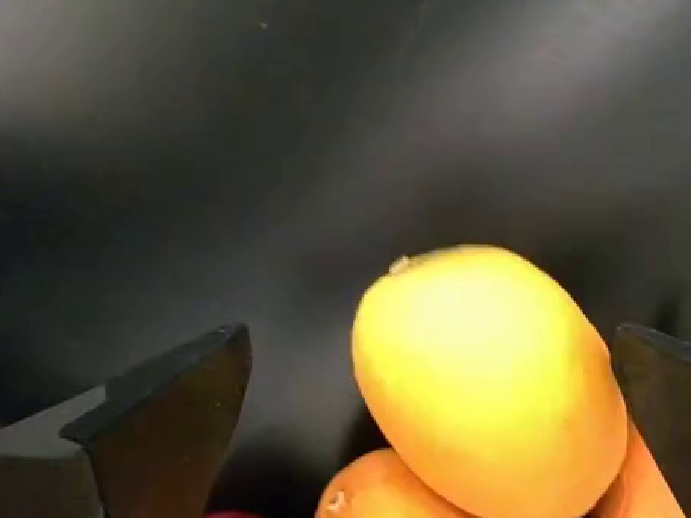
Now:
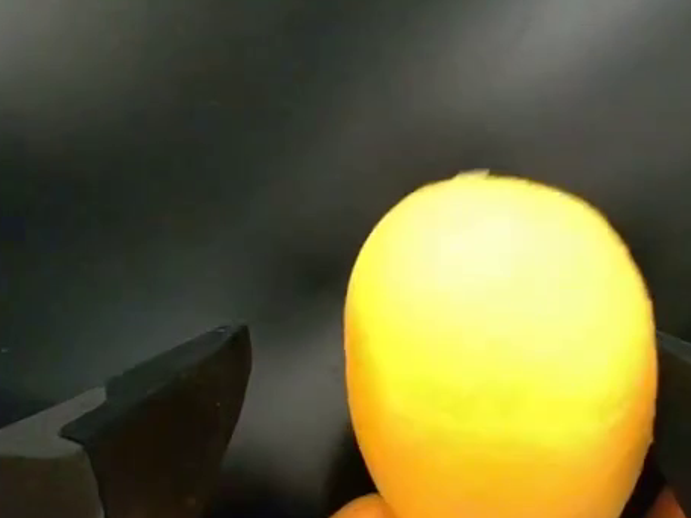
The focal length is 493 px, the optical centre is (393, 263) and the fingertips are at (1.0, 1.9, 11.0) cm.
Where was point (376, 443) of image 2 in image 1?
[382, 418]
